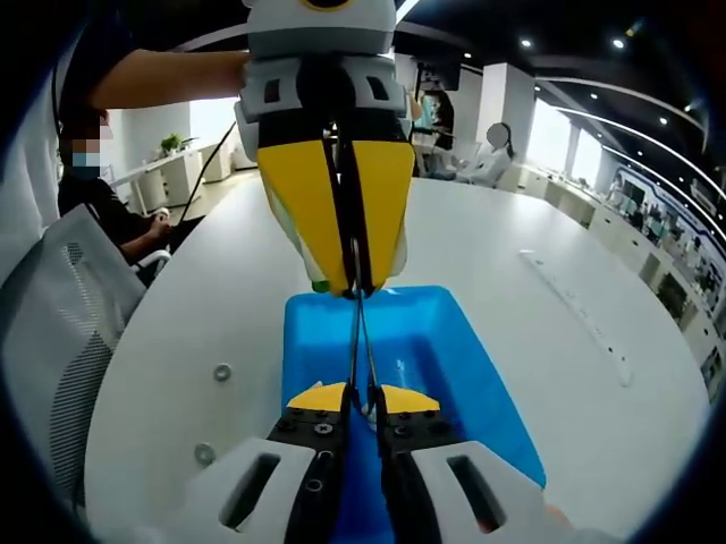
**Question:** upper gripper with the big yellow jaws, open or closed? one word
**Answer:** closed

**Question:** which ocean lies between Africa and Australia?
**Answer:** The Indian Ocean lies between Africa and Australia.

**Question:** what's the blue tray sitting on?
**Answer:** a white table

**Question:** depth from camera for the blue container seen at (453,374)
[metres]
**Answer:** ~0.157 m.

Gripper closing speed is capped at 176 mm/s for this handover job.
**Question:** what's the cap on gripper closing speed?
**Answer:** 176 mm/s

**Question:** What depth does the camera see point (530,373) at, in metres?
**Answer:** ~0.172 m.

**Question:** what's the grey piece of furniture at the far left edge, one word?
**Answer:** chair

